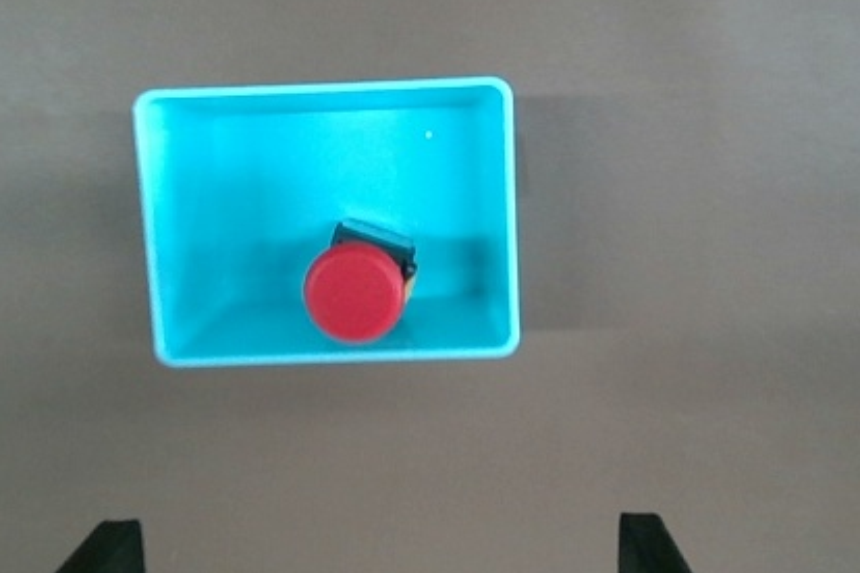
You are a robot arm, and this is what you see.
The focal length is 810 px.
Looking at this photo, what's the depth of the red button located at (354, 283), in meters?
approx. 0.299 m

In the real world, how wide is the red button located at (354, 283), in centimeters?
approx. 3.7 cm

